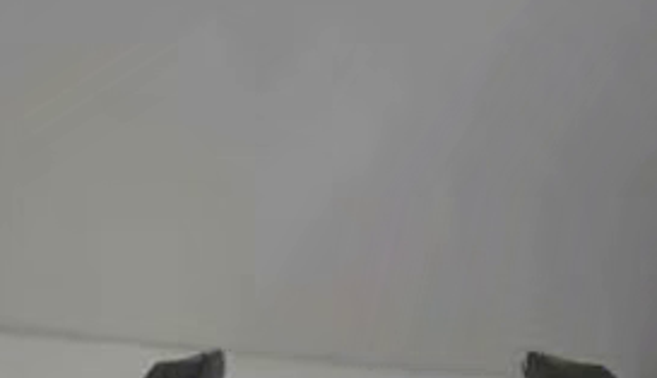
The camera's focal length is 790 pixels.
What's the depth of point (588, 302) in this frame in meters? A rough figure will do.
Maybe 0.72 meters.

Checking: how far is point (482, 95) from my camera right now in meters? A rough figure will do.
Approximately 0.69 meters.

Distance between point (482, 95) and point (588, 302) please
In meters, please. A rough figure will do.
Roughly 0.21 meters in a straight line.

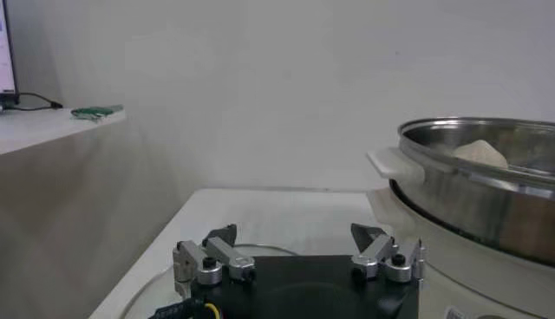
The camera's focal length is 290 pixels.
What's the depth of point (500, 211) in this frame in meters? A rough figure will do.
Maybe 0.24 meters.

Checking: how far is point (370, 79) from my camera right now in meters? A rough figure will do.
Approximately 0.62 meters.

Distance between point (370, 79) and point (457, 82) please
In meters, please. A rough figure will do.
Roughly 0.19 meters in a straight line.

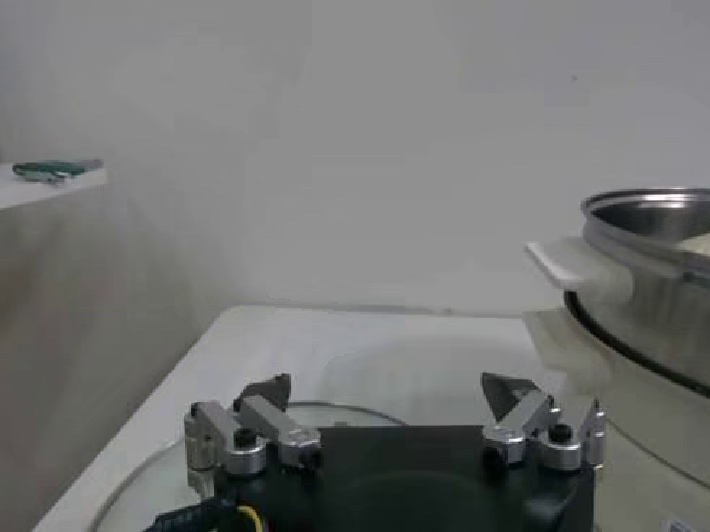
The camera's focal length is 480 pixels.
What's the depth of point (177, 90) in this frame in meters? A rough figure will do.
Maybe 0.64 meters.

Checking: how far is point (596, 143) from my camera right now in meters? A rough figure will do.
Approximately 0.60 meters.

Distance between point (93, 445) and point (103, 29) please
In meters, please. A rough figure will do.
Roughly 0.68 meters in a straight line.

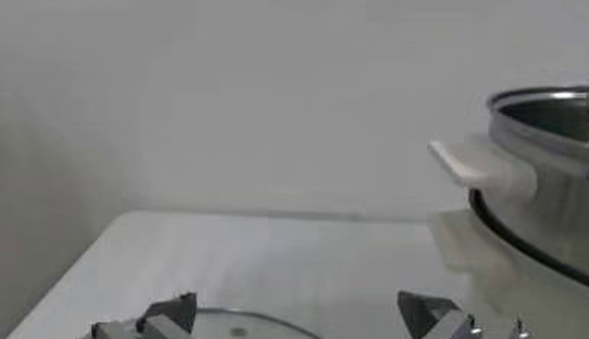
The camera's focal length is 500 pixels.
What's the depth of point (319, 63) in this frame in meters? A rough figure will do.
Maybe 0.64 meters.

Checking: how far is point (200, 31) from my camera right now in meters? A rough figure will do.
Approximately 0.64 meters.

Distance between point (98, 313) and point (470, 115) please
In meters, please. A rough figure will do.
Roughly 0.50 meters in a straight line.

